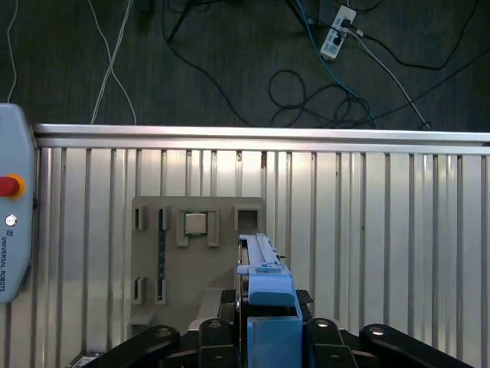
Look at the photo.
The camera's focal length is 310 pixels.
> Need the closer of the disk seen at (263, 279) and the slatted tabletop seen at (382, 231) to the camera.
the disk
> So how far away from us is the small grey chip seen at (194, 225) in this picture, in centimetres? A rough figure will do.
46 centimetres
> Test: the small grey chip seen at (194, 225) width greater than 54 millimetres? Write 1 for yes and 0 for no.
0
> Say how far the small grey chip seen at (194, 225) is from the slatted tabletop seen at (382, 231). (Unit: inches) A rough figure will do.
12 inches
